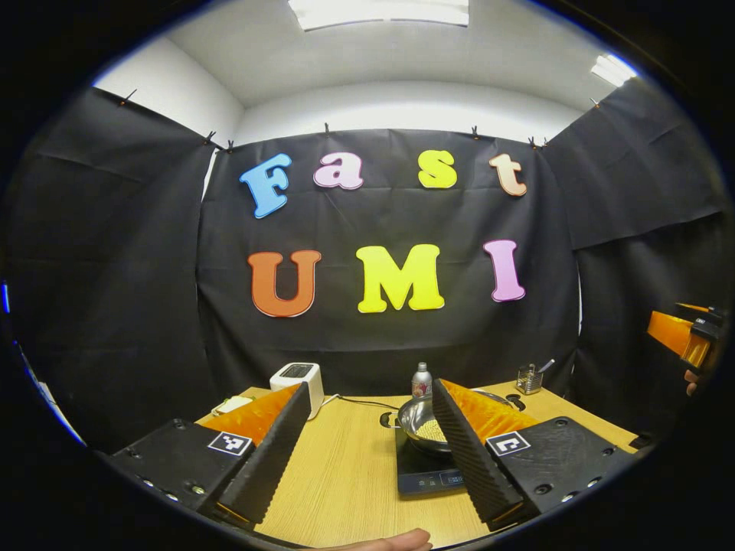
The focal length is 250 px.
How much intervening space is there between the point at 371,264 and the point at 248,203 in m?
0.663

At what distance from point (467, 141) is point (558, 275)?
90.5cm

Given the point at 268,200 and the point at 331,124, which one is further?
the point at 331,124

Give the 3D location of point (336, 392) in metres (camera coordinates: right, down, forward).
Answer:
(-0.128, 0.526, 0.870)

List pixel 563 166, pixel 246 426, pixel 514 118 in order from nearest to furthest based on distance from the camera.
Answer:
pixel 246 426 → pixel 563 166 → pixel 514 118

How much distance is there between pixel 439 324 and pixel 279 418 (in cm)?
90.0

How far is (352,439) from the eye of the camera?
493 mm

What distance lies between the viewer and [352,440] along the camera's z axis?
49.1cm

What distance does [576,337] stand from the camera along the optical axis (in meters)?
0.763

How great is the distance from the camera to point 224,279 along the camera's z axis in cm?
93.7

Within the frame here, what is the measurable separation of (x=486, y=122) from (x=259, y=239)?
155.9 centimetres

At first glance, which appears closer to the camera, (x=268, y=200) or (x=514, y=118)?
(x=268, y=200)

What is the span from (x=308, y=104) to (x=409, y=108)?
693mm

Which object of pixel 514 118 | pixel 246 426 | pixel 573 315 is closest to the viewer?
pixel 246 426

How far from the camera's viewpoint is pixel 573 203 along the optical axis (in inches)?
34.16

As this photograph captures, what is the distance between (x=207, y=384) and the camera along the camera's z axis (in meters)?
0.768

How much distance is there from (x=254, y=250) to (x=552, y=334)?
1.344m

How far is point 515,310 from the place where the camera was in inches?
34.60

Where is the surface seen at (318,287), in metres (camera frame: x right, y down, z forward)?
(-0.196, 0.053, 0.953)

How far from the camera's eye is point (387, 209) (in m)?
1.010

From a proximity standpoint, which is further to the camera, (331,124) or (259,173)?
(331,124)

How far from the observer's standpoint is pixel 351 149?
41.62 inches

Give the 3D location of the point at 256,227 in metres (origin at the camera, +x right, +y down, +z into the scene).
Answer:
(-0.491, -0.241, 0.991)
